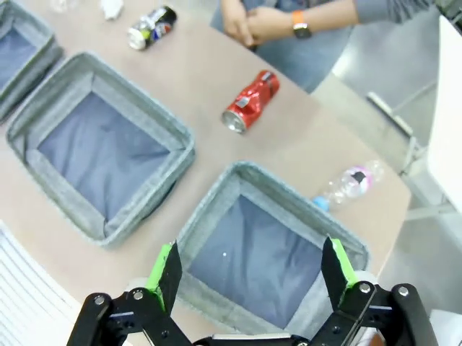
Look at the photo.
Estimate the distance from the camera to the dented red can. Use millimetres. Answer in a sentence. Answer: The dented red can sits about 454 mm away.
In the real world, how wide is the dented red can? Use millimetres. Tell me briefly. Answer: Just about 55 mm.
